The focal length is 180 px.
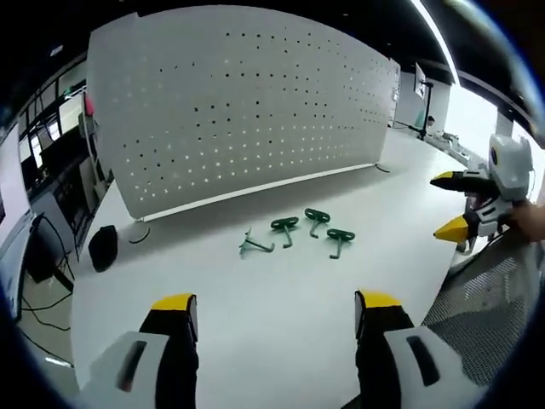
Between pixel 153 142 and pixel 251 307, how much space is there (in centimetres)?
27.4

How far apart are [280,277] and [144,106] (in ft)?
1.03

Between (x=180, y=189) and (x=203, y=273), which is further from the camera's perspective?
(x=180, y=189)

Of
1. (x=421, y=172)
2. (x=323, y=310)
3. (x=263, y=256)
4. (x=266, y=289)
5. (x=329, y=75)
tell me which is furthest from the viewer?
(x=421, y=172)

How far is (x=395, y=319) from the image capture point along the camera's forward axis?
6.4cm

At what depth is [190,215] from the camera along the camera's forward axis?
0.31 m

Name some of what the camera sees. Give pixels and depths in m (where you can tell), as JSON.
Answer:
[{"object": "white table", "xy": [256, 341], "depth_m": 0.151}, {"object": "mesh chair", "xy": [495, 308]}, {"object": "white perforated mounting plate", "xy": [247, 102], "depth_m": 0.259}]

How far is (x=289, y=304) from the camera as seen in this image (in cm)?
18.7

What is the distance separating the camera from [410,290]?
18.4 cm

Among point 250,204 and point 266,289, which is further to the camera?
point 250,204

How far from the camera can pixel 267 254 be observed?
245 millimetres

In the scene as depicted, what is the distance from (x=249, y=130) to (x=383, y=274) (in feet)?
1.04

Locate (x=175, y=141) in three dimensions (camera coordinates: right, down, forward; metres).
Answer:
(-0.157, -0.111, 0.241)

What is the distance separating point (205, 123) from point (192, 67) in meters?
0.10

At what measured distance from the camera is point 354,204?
1.137ft

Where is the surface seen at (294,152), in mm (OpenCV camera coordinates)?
(42, -121, 363)

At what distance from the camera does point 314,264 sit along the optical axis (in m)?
0.23

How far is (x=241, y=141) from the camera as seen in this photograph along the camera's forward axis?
29.7 cm
